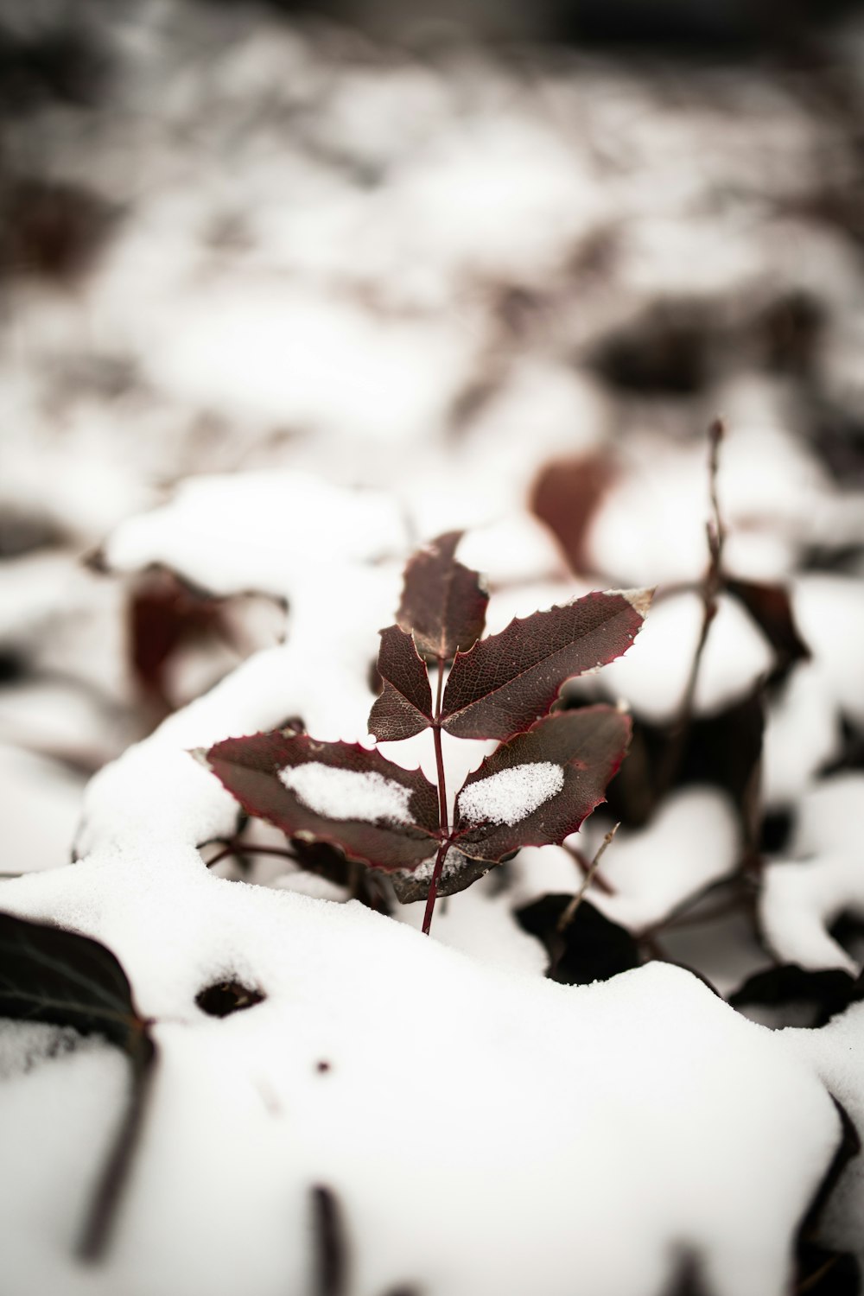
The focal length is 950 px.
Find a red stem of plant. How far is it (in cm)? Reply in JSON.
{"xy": [439, 810], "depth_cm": 25.2}
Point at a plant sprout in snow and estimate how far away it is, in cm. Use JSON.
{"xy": [460, 707], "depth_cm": 26.0}
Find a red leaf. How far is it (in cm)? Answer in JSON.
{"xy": [333, 796], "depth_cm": 24.5}
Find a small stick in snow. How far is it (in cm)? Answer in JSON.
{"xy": [586, 881], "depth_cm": 26.0}
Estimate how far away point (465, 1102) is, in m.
0.231
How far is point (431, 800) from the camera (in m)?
0.252
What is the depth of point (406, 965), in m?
0.248
